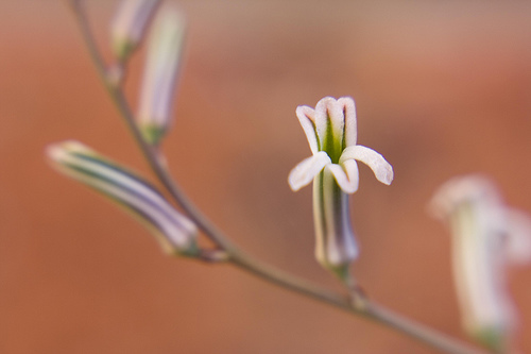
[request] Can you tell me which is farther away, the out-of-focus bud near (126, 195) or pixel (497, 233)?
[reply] pixel (497, 233)
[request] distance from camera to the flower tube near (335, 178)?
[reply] 8.2 centimeters
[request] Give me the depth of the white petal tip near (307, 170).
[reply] 7.6 centimeters
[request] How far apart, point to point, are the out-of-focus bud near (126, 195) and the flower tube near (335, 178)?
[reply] 2.4 centimeters
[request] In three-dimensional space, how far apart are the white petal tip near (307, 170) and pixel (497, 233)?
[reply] 5.6 centimeters
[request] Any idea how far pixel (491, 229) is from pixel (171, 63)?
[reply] 4.3 centimeters
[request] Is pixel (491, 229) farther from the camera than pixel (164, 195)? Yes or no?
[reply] yes
